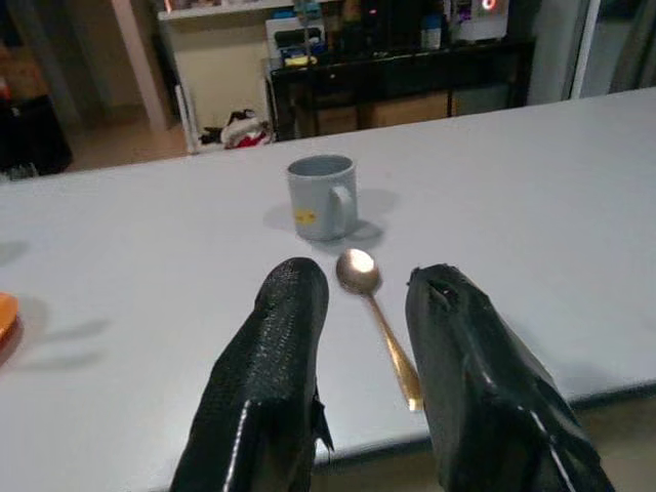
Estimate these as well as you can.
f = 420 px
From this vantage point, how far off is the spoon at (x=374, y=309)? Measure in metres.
0.36 m
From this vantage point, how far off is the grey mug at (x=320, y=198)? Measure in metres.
0.44 m
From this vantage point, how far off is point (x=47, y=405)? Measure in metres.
0.32 m
